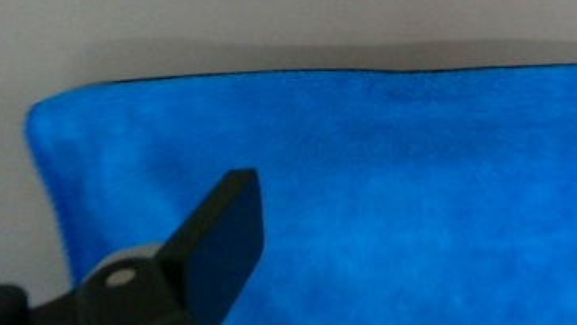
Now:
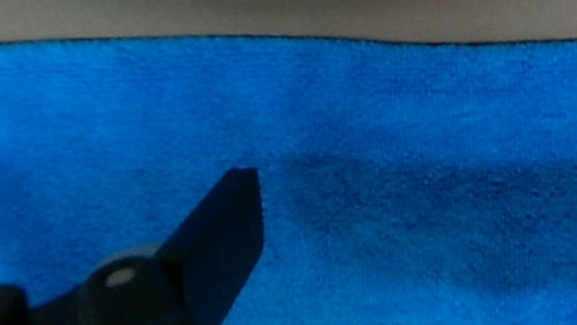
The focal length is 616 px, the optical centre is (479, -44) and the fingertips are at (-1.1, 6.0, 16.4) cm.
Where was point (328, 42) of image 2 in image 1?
[351, 72]
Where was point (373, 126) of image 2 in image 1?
[378, 120]
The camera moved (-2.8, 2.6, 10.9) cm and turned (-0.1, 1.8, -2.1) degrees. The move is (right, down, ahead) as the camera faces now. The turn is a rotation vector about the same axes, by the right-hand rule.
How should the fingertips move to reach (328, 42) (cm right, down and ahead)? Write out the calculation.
In image 1: (351, 72)
Lens distortion: small
With the camera's turn undone = (351, 72) rotated by (0.1, -1.8, 2.1) degrees = (327, 67)
Disparity in y = 67 - 42 = 25 px
Pixels from centre = 67 - (-44) = 111 px
Depth = (focal length * move down - pixels from centre * move ahead) / disparity = (616 * 2.6 - 111 * 10.9) / 25 = (1601.6 - 1209.9) / 25 = 391.7 / 25 = 15.7 cm
Right of the camera = (x - centre x) * depth / focal length = (328 - 479) * 15.7 / 616 = -3.8 cm
Down from the camera = (y - centre y) * depth / focal length = (42 - (-44)) * 15.7 / 616 = 2.2 cm
Offset = (right, down, depth) - fingertips = (-3.8, 2.2, 15.7) - (-1.1, 6.0, 16.4) = (-2.7, -3.8, -0.7) cm
Between the fingers? no
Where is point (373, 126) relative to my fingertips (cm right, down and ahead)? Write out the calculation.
In image 1: (378, 120)
Lens distortion: small
With the camera's turn undone = (378, 120) rotated by (0.1, -1.8, 2.1) degrees = (352, 116)
Disparity in x = 352 - 373 = -21 px
Pixels from centre = 352 - 479 = -127 px
Depth = (focal length * move right - pixels from centre * move ahead) / disparity = (616 * (-2.8) - (-127) * 10.9) / (-21) = (-1724.8 - (-1384.3)) / (-21) = -340.5 / (-21) = 16.2 cm
Right of the camera = (x - centre x) * depth / focal length = (373 - 479) * 16.2 / 616 = -2.8 cm
Down from the camera = (y - centre y) * depth / focal length = (126 - (-44)) * 16.2 / 616 = 4.5 cm
Offset = (right, down, depth) - fingertips = (-2.8, 4.5, 16.2) - (-1.1, 6.0, 16.4) = (-1.7, -1.5, -0.2) cm
Between the fingers? maybe
